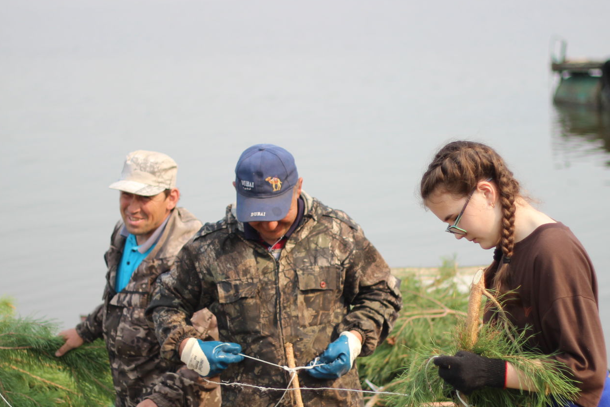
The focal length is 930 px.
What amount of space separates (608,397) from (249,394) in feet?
4.38

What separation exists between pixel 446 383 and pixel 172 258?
1.63 metres

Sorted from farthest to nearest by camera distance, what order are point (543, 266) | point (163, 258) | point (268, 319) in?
point (163, 258) → point (268, 319) → point (543, 266)

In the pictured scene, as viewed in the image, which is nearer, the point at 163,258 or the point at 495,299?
the point at 495,299

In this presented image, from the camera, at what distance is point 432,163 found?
2805 millimetres

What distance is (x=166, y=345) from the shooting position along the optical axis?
3.60m

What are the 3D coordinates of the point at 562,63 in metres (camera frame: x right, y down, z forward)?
(6.06, -3.29, 22.13)

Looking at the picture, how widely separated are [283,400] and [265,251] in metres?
0.56

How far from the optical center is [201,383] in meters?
4.00

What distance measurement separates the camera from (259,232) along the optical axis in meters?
3.50

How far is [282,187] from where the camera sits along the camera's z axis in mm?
3403

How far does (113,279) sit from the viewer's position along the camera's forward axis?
431 cm

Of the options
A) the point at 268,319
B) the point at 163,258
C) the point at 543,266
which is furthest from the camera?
the point at 163,258

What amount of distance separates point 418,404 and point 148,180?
186 cm

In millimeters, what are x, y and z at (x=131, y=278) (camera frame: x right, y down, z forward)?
(-790, 341, 4186)

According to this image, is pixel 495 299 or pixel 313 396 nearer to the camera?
pixel 495 299

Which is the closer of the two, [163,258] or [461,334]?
[461,334]

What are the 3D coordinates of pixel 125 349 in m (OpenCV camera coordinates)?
(-0.81, 0.66, 4.13)

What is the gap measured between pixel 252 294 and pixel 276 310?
0.11 m

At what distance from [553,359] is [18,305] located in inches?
344

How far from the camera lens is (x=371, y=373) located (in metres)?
5.17

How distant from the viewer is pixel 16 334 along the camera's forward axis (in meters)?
4.70

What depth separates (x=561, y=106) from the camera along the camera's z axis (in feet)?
76.1
